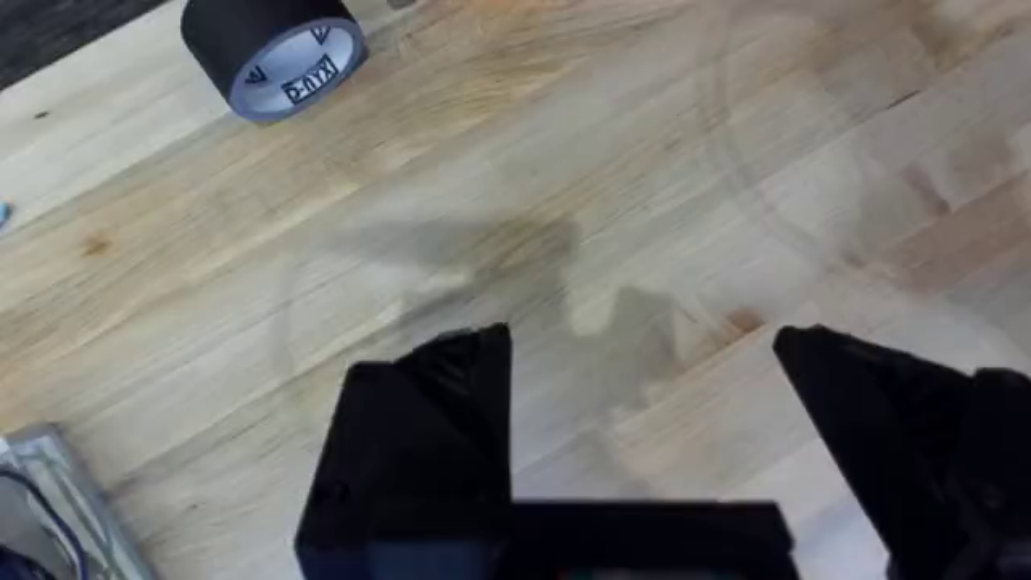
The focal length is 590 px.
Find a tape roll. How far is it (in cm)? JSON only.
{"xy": [255, 53], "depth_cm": 31.8}
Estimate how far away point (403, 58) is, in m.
0.413
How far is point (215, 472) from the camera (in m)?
0.404
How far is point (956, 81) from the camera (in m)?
0.432
